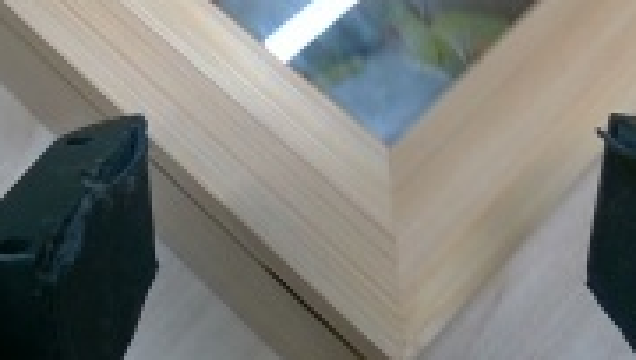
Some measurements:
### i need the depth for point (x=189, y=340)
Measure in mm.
about 189 millimeters

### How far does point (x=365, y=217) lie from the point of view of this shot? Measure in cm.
about 11.5 centimeters

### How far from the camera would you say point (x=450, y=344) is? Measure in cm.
about 18.9 centimeters

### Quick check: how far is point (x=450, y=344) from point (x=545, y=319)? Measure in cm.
about 2.5 centimeters

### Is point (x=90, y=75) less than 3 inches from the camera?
no

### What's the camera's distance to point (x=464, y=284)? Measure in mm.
about 120 millimeters

